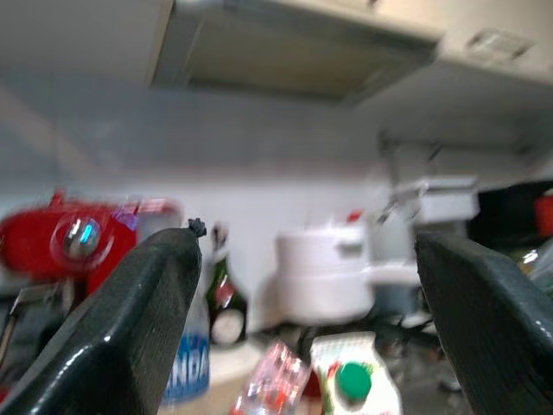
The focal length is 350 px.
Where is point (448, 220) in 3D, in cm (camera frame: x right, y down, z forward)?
(42.6, 2.9, 87.8)

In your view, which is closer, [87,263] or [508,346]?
[508,346]

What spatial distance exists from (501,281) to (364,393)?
252 mm

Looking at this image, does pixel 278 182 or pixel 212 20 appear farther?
pixel 278 182

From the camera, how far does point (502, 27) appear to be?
2.592 ft

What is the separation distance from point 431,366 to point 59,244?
1.735 ft

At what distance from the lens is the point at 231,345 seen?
0.659 metres

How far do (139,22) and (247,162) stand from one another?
37.0 cm

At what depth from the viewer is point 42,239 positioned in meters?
0.462

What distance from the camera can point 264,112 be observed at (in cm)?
85.9

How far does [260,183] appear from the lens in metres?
0.834

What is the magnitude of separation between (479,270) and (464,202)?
94.1 cm

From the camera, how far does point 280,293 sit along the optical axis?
674mm

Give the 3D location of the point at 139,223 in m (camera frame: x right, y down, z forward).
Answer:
(-0.206, 0.022, 0.524)

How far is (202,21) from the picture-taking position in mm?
546

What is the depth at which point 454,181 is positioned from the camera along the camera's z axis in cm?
88.8

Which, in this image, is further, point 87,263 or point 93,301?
point 87,263

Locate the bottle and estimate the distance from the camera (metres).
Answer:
[186, 362], 0.247 metres
